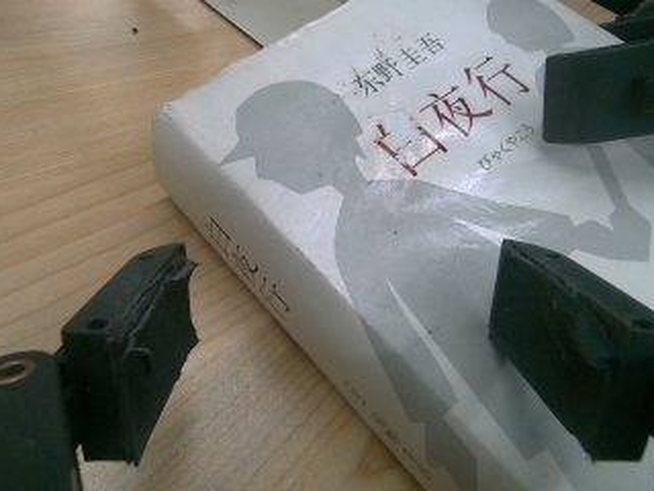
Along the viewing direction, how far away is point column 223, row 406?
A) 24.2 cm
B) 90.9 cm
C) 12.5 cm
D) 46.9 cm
C
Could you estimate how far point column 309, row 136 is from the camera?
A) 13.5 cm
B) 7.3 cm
A
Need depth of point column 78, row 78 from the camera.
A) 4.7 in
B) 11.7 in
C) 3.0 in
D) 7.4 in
D
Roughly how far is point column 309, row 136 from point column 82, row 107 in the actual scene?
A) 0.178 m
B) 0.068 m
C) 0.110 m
C
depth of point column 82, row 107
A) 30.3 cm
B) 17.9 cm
B
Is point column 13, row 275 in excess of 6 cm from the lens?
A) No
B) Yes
B
